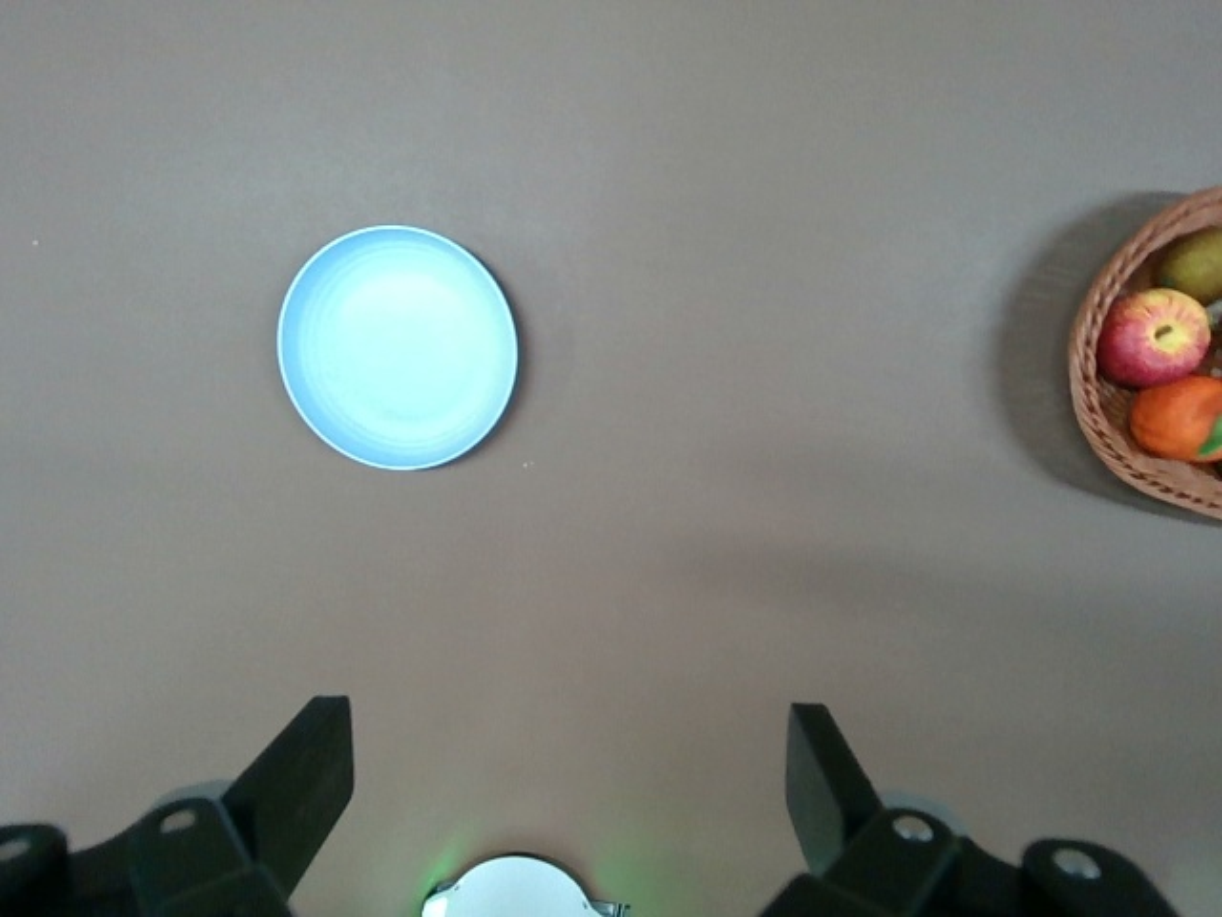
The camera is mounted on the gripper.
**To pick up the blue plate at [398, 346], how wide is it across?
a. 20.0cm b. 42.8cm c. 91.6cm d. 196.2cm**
a.

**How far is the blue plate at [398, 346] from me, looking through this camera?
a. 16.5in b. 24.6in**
b.

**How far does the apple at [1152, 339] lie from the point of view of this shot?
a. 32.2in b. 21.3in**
b.

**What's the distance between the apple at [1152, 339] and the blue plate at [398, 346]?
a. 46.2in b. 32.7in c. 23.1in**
c.

